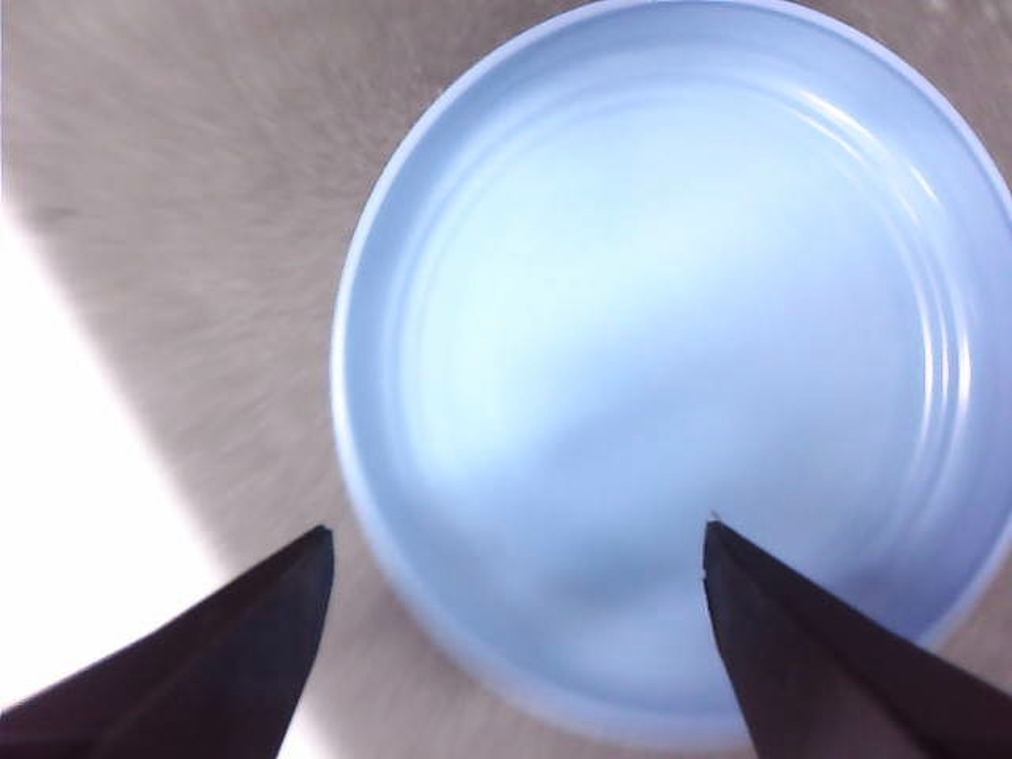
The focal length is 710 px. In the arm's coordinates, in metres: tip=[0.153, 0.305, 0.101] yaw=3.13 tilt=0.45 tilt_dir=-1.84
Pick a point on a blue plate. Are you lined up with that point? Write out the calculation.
Blue plate: pixel (680, 268)
Going straight down, the gripper lands at: (487, 499)
Offset right in the image ≈ 0.054 m
Offset up in the image ≈ 0.067 m
Image right, in the arm's axes = (cos(yaw), sin(yaw)) = (cos(3.13), sin(3.13)) = (-1.000, 0.012)
Image up, in the arm's axes = (-sin(yaw), cos(yaw)) = (-0.012, -1.000)
Move = offset right × image right + offset up × image up = 0.054 × (-1.000, 0.012) + 0.067 × (-0.012, -1.000) = (-0.055, -0.066) m
Target = tip + move = (0.153, 0.305) + (-0.055, -0.066) = (0.098, 0.239) m
Distance to move = √((-0.055)² + (-0.066)²) = 0.086 m
Lined up (within 0.02 m)? 0.086 ≥ 0.02, so no
